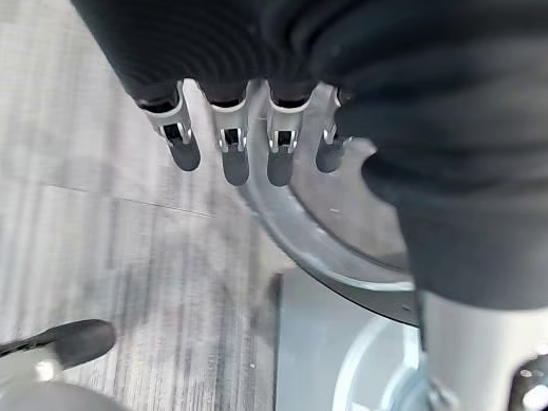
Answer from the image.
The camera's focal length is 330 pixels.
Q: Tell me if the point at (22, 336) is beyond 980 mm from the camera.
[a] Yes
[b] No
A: [b]
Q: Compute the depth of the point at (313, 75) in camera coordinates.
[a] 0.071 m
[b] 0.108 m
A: [a]
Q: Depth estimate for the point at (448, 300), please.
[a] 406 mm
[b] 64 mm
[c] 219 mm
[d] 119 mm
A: [b]
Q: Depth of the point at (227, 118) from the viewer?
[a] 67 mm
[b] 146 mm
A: [b]
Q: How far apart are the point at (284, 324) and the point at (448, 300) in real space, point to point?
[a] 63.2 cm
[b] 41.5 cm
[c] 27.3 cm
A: [a]
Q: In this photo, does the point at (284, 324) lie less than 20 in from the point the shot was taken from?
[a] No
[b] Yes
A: [a]
